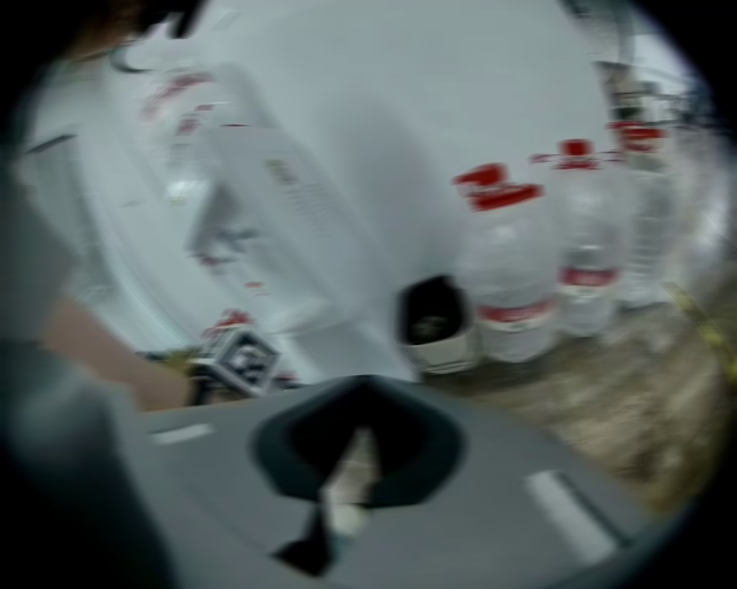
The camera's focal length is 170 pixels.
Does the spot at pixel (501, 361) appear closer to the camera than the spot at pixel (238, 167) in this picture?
nope
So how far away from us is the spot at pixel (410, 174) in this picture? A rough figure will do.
approximately 40 cm
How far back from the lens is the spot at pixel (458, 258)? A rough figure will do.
approximately 32 cm
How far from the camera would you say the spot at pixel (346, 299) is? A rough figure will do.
approximately 35 cm
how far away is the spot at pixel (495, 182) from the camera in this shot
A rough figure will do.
approximately 24 cm
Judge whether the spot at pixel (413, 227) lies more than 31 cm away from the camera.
yep
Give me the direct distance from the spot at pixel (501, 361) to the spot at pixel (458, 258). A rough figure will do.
approximately 39 cm
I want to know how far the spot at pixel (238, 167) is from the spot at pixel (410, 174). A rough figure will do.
approximately 39 cm
